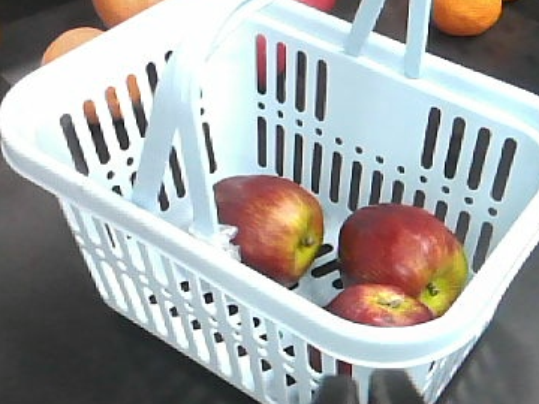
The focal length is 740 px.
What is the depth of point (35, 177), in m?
0.361
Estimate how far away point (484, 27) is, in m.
0.716
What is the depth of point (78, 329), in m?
0.468
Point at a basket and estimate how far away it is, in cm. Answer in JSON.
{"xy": [228, 78], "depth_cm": 50.6}
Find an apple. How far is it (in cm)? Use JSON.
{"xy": [276, 216], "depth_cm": 44.6}
